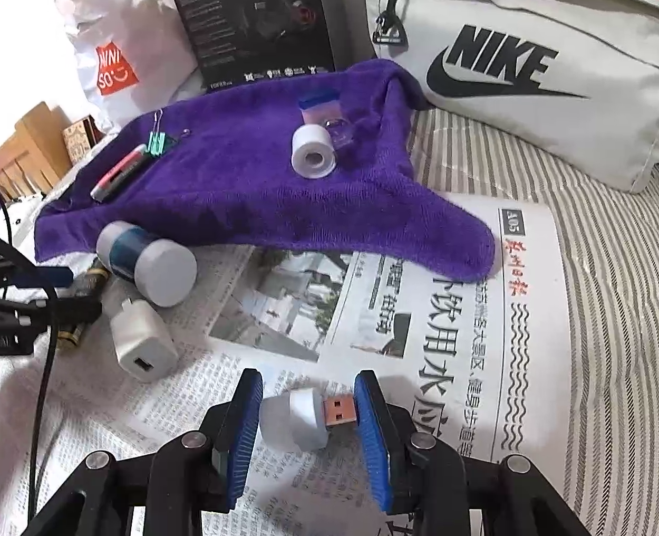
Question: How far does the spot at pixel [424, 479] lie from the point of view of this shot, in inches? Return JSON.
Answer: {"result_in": 2.4}

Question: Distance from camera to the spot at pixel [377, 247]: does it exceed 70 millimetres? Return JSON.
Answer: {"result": true}

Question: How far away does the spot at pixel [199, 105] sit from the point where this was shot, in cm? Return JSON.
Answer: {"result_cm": 32.8}

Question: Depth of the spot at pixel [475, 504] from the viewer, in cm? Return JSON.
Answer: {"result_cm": 5.9}

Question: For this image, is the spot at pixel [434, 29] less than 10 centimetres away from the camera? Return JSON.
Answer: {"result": false}

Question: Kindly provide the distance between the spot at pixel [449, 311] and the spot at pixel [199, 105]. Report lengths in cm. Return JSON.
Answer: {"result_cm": 35.1}

